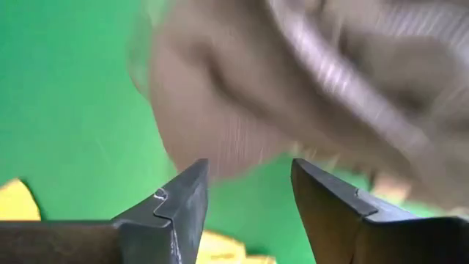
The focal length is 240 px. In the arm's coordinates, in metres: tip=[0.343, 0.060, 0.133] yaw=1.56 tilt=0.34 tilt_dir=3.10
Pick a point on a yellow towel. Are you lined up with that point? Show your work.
Yellow towel: at (18, 206)
Where the gripper would land: (243, 147)
Offset right in the picture ≈ -0.225 m
Offset up in the picture ≈ -0.059 m
Picture right, in the arm's axes = (cos(yaw), sin(yaw)) = (cos(1.56), sin(1.56)) = (0.011, 1.000)
Picture up, in the arm's axes = (-sin(yaw), cos(yaw)) = (-1.000, 0.011)
Move = offset right × picture right + offset up × picture up = -0.225 × (0.011, 1.000) + (-0.059) × (-1.000, 0.011) = (0.057, -0.226) m
Goal = tip + move = (0.343, 0.060) + (0.057, -0.226) = (0.400, -0.166) m
Distance to move = √(0.057² + (-0.226)²) = 0.233 m
Lined up (within 0.02 m)? 0.233 ≥ 0.02, so no
